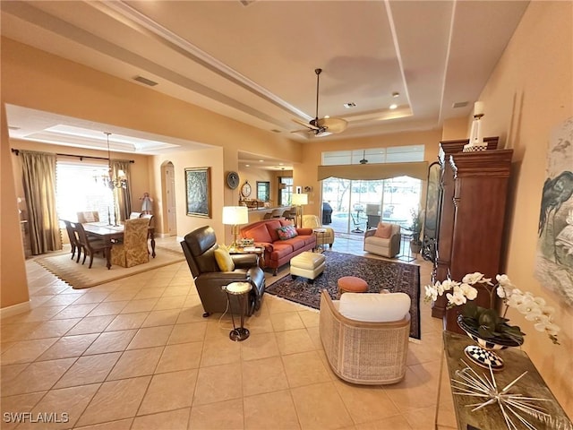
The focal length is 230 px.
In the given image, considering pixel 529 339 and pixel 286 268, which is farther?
pixel 286 268

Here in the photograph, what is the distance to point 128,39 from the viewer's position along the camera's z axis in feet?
8.84

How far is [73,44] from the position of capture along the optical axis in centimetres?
258

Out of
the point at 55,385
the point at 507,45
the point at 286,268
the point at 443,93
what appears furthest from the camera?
the point at 286,268

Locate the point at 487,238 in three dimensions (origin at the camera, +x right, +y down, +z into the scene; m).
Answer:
(1.95, 0.23, 2.22)

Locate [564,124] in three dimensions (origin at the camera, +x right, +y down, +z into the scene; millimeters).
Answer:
(1531, -496, 1262)

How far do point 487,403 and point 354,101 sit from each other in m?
5.00

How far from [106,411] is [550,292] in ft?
10.2

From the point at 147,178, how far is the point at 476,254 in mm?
8726

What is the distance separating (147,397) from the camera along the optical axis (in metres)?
1.87

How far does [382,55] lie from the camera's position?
306 cm

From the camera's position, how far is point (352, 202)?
7898mm

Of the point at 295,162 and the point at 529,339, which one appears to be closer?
the point at 529,339

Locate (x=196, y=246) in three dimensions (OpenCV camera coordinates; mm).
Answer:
(-1135, 401, 2889)

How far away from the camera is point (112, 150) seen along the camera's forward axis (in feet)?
22.0

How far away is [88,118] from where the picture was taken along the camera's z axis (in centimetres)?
315

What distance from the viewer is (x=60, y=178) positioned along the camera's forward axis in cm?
610

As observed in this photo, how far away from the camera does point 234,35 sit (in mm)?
2674

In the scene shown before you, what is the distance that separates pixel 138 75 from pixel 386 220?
6.96 meters

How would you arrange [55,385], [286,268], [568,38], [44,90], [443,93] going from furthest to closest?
[286,268] → [443,93] → [44,90] → [55,385] → [568,38]

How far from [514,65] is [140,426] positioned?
434cm

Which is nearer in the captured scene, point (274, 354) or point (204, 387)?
point (204, 387)

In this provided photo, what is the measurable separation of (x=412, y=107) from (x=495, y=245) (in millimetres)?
3634
